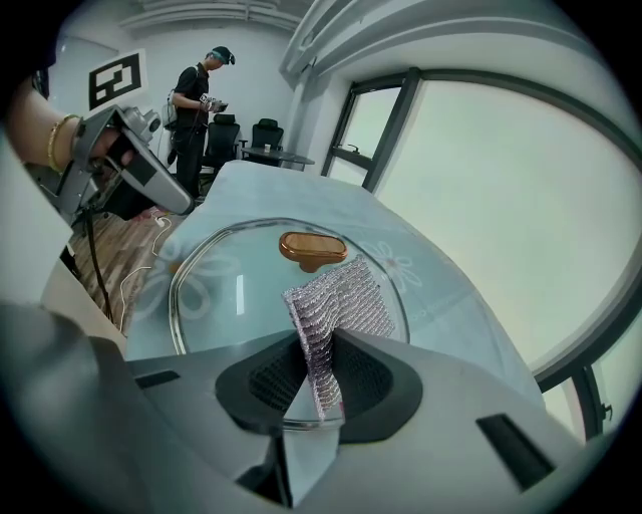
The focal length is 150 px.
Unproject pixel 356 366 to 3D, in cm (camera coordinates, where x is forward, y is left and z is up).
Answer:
(7.5, -2.2, -6.6)

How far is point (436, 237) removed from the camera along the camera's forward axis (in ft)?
2.565

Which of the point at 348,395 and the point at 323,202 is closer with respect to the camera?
the point at 348,395

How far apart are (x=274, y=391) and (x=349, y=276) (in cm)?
10.1

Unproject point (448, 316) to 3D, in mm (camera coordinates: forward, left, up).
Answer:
(232, -257, -123)

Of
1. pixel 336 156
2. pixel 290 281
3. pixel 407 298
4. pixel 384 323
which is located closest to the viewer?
pixel 384 323

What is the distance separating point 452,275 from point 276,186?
0.628m

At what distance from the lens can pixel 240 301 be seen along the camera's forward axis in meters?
0.155

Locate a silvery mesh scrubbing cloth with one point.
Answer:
(336, 298)

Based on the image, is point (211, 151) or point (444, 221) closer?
point (444, 221)

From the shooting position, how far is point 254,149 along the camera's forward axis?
138.5cm

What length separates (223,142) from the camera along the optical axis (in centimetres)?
187.5

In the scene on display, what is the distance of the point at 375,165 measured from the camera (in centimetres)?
108.8

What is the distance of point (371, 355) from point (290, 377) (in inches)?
2.14

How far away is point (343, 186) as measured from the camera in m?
0.741

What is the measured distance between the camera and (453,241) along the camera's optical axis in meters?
0.685

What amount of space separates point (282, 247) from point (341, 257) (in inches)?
2.38

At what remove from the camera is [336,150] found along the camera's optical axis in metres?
1.680
